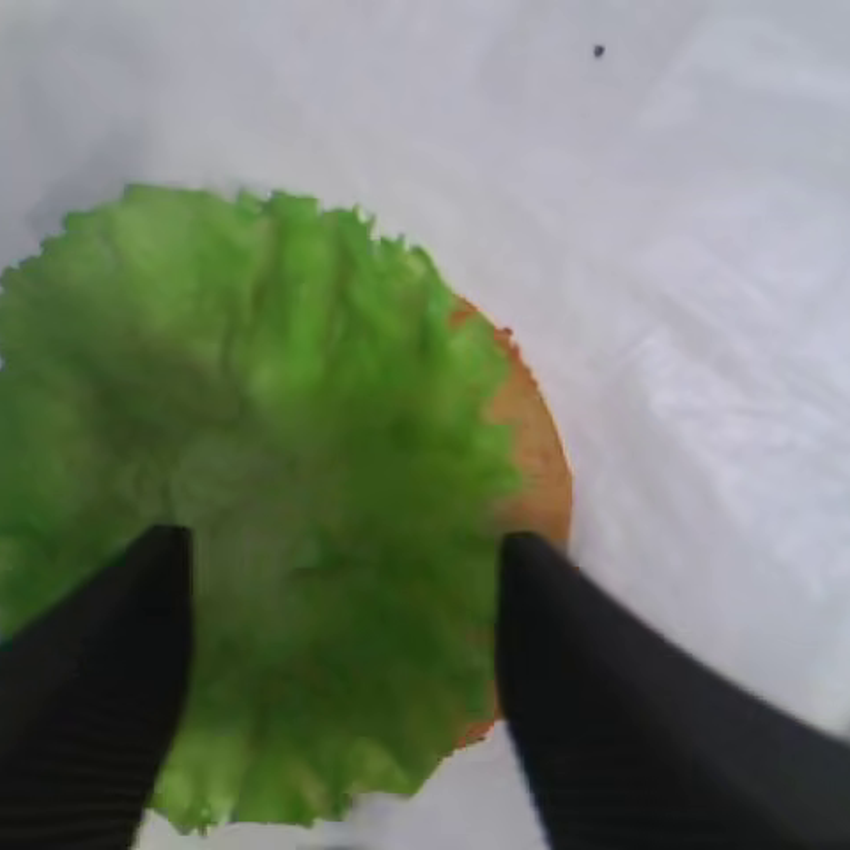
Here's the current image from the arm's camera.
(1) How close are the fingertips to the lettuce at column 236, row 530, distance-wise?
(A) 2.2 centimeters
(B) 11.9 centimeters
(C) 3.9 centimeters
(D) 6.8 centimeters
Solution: C
